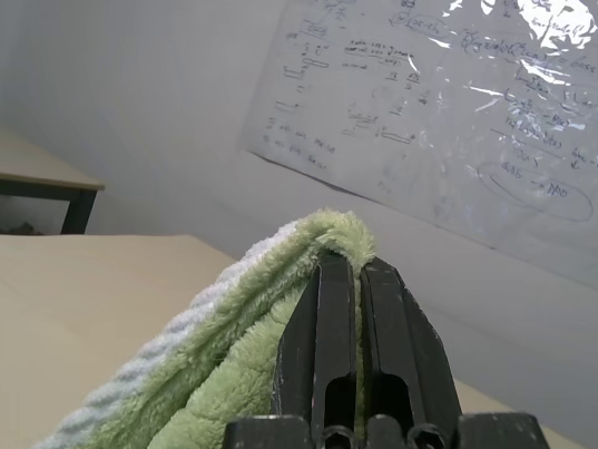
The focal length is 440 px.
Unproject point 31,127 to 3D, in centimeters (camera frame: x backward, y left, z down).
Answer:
(-144.3, 88.4, -32.0)

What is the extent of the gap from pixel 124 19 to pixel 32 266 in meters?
0.87

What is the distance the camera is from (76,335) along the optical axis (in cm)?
54.3

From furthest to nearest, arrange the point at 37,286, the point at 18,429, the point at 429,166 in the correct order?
the point at 429,166 → the point at 37,286 → the point at 18,429

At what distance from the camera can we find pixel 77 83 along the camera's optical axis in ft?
4.38

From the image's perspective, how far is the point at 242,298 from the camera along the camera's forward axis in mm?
128

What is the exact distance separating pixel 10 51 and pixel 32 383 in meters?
1.45

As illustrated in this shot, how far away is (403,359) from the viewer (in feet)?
0.27

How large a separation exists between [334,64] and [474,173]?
395 mm

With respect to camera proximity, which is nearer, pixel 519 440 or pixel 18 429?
pixel 519 440

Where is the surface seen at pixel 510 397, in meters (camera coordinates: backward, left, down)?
(-0.834, -0.417, 0.340)

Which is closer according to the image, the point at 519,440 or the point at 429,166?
the point at 519,440

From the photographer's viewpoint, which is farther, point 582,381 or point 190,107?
point 190,107

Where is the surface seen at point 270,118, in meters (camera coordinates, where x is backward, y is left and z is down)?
(-1.058, 0.069, -0.255)

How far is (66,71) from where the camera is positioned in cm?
135.6

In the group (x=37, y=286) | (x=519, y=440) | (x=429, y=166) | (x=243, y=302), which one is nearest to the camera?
(x=519, y=440)

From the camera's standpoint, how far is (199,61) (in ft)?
3.74

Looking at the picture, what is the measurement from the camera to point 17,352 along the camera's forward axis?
0.47 m

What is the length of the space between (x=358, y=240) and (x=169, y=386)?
7.1 cm

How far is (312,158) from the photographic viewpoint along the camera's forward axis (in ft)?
3.33

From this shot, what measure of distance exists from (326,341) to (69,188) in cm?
107.8

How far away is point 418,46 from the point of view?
908 mm

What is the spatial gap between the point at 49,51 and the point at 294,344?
5.314ft
